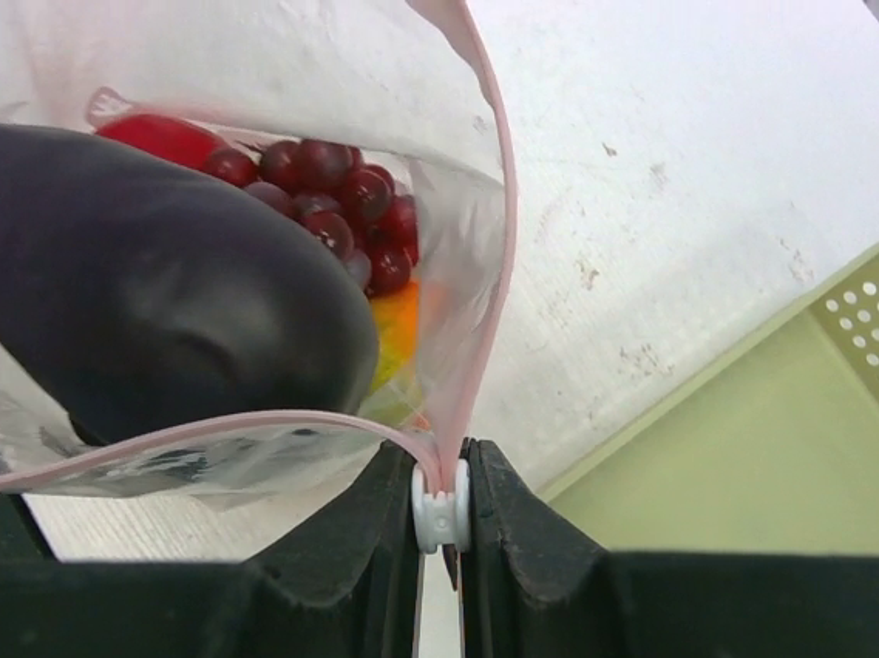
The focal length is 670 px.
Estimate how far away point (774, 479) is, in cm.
43.0
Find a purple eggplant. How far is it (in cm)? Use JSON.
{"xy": [170, 305], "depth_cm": 13.6}
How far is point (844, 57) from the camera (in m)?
0.527
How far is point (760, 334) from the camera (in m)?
0.421
